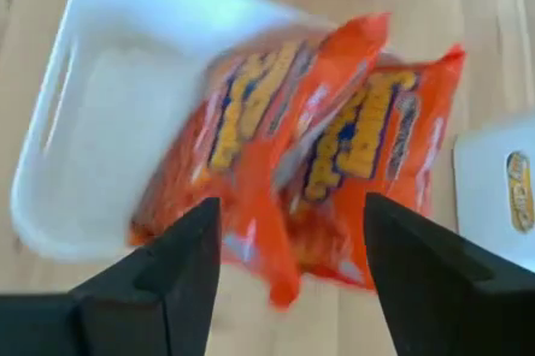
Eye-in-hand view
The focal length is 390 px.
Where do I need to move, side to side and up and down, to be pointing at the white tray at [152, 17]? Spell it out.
left seven centimetres; up five centimetres
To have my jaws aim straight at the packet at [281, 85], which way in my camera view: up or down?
up
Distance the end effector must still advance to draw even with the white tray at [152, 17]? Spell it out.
thirteen centimetres
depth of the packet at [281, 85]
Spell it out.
eighteen centimetres
